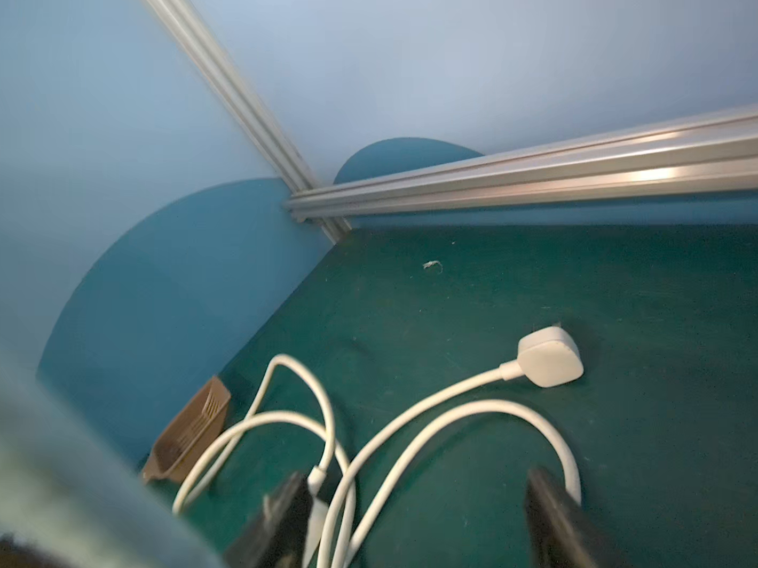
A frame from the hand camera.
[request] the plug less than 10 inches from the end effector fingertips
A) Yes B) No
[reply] A
